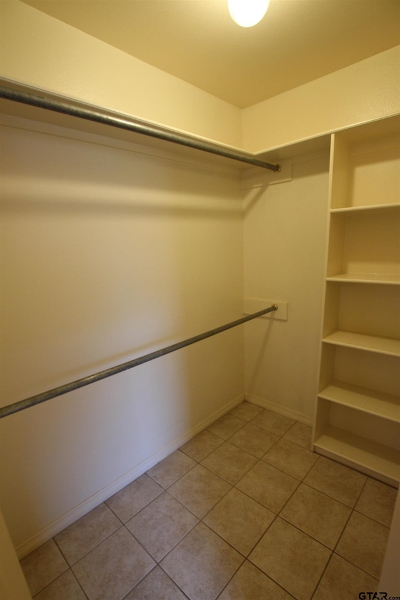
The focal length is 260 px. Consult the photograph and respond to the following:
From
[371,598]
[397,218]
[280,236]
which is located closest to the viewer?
[371,598]

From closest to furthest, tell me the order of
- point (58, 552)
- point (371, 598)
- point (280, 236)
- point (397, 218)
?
point (371, 598)
point (58, 552)
point (397, 218)
point (280, 236)

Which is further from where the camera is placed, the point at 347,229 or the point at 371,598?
the point at 347,229

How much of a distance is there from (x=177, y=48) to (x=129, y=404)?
2.16m

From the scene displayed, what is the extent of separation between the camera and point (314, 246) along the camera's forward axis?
80.5 inches

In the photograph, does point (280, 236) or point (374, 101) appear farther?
point (280, 236)

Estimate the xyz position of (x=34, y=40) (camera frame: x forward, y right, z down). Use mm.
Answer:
(1193, -754, -1180)

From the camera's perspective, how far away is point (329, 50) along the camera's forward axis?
1525mm

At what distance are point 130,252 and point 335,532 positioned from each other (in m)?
1.98

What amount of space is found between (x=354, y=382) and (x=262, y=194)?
5.53ft

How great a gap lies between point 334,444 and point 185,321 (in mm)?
1456

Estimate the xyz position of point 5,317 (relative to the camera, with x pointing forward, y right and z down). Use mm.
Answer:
(1252, -928, 85)

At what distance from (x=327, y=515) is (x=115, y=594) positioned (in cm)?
119

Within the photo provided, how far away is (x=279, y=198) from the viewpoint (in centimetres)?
217

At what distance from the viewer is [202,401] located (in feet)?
7.50

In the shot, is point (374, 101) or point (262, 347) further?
point (262, 347)

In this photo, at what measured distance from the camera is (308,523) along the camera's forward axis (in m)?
1.50

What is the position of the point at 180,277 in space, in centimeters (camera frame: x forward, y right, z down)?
(196, -14, -17)

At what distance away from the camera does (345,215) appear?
1.84m

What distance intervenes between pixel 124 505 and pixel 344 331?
1920 millimetres

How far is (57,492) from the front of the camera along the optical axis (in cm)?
149

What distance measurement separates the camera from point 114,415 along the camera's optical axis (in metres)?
1.69

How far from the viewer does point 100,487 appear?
5.50ft
